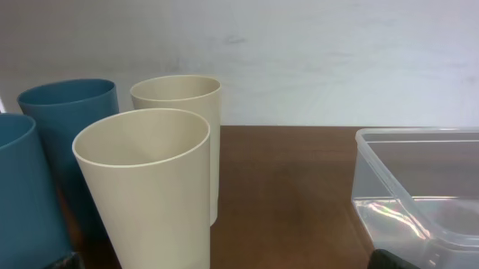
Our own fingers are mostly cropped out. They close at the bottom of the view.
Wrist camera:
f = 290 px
The side of the gripper that the container seen at (x=434, y=193) is on is the right.
From the look of it, the container seen at (x=434, y=193) is 39.3 cm from the camera.
